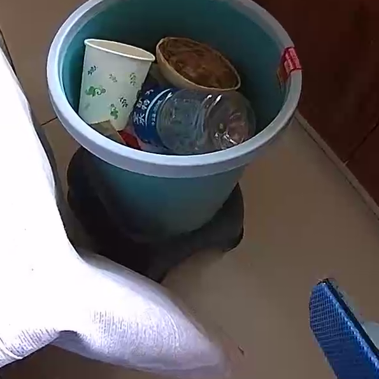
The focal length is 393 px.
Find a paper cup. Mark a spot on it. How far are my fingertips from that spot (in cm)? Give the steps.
Where the fingertips would meet: at (152, 285), depth ≈ 12.9 cm
Paper cup: at (112, 79), depth ≈ 36.1 cm
Ahead = object depth − fingertip depth = 36.1 − 12.9 = 23.2 cm
Right of the fingertips ≈ -3.6 cm
Down from the fingertips ≈ -12.9 cm
Total distance = √(ahead² + right² + down²) = √(23.2² + (-3.6)² + (-12.9)²) = 26.8 cm
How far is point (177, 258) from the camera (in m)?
0.59
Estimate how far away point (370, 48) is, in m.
0.48
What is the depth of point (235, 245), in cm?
67.9
